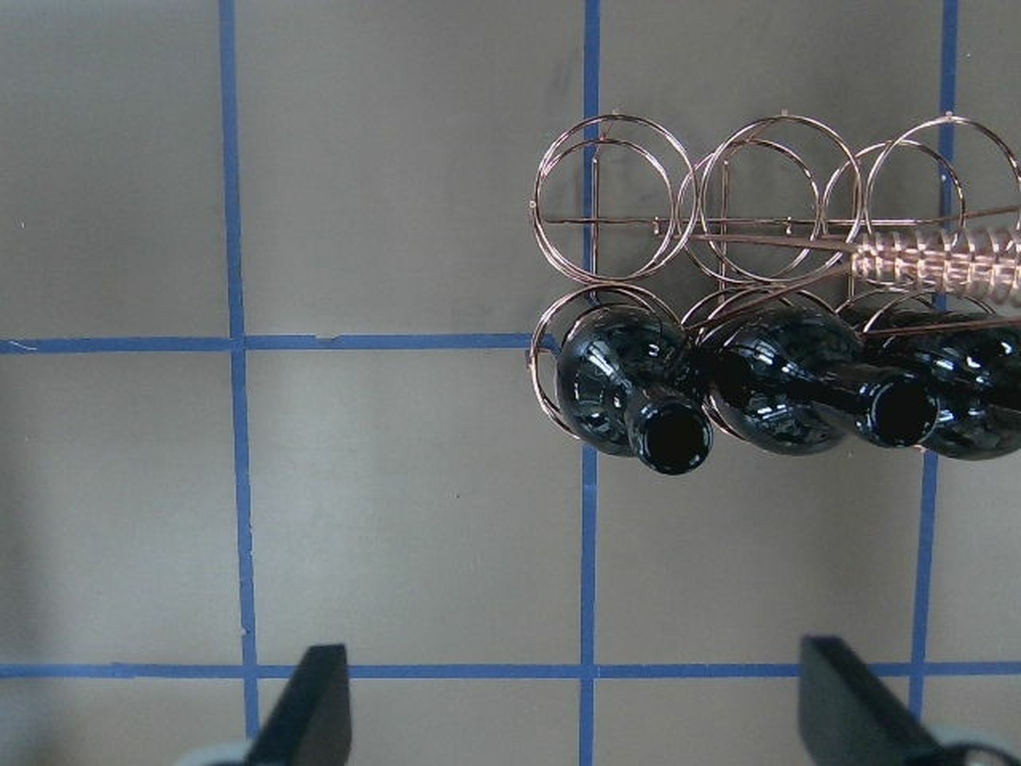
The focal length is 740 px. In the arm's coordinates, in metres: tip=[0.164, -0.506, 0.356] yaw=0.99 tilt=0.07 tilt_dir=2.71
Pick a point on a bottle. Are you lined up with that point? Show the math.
Bottle: pixel (643, 391)
Spot straight below the gripper: (538, 443)
Error right in the picture ≈ 0.037 m
Error up in the picture ≈ 0.048 m
Picture right, in the arm's axes = (cos(yaw), sin(yaw)) = (cos(0.99), sin(0.99)) = (0.549, 0.836)
Picture up, in the arm's axes = (-sin(yaw), cos(yaw)) = (-0.836, 0.549)
Move = error right × picture right + error up × picture up = 0.037 × (0.549, 0.836) + 0.048 × (-0.836, 0.549) = (-0.020, 0.057) m
Target = tip + move = (0.164, -0.506) + (-0.020, 0.057) = (0.144, -0.449) m
Distance to move = √((-0.020)² + 0.057²) = 0.060 m
Lined up (within 0.02 m)? 0.060 ≥ 0.02, so no
